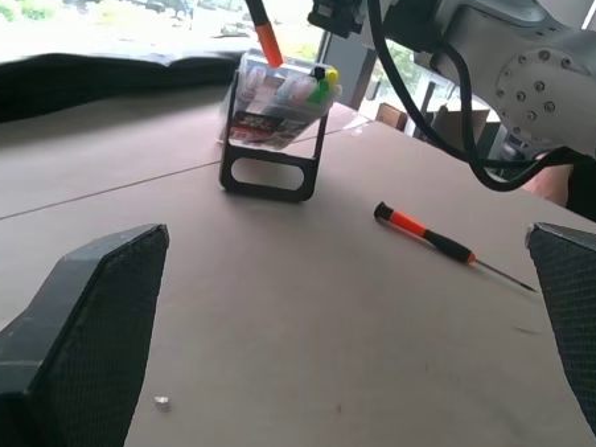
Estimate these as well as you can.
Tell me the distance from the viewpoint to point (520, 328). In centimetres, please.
34.8

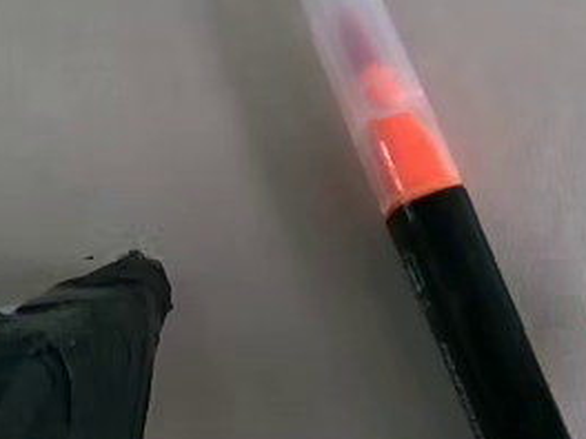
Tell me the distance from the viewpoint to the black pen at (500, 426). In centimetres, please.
9.7

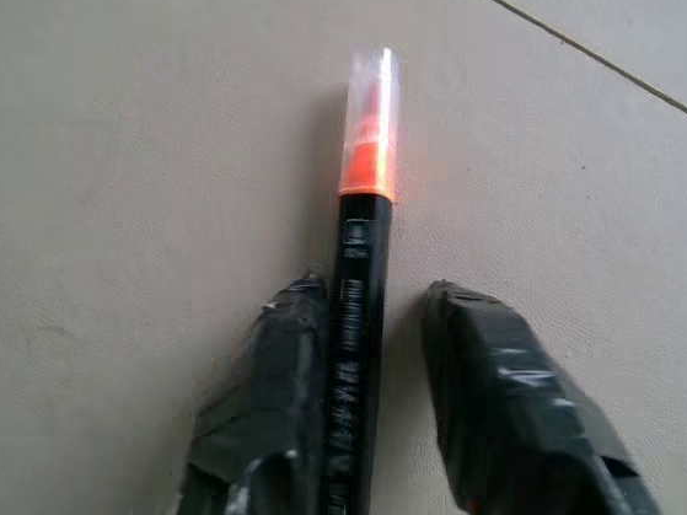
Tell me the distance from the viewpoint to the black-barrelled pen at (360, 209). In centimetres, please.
9.4

